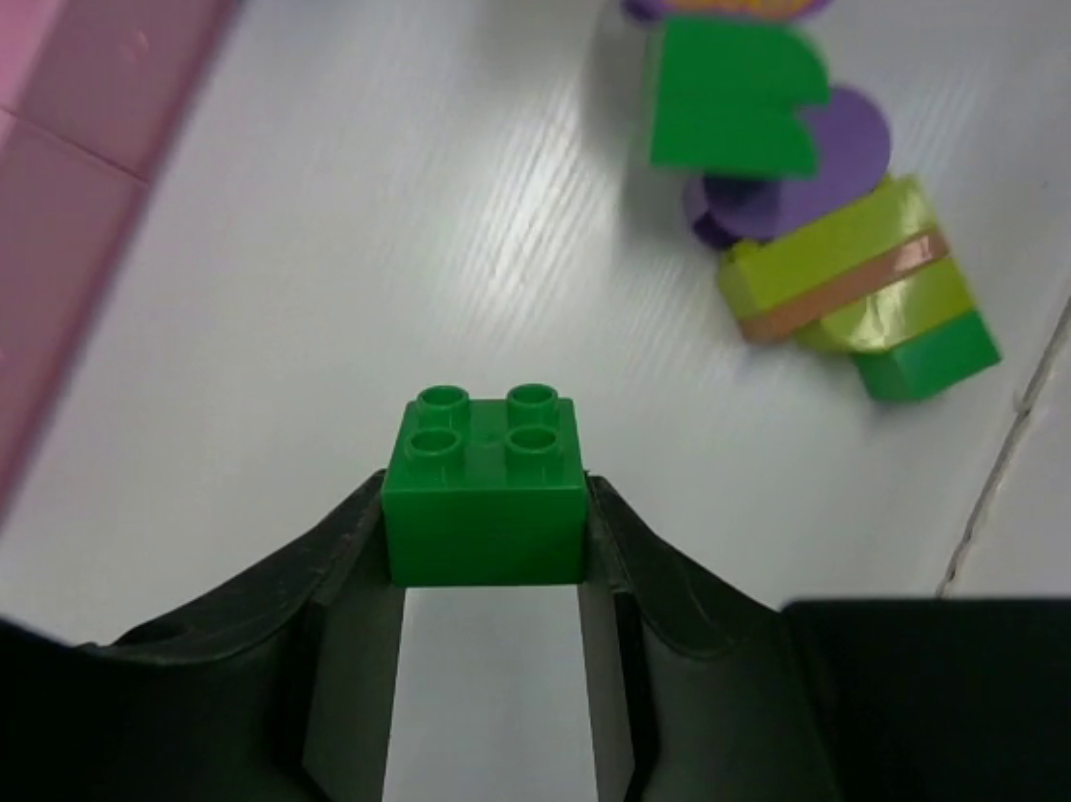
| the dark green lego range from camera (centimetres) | 12.0 |
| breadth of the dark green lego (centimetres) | 3.2 |
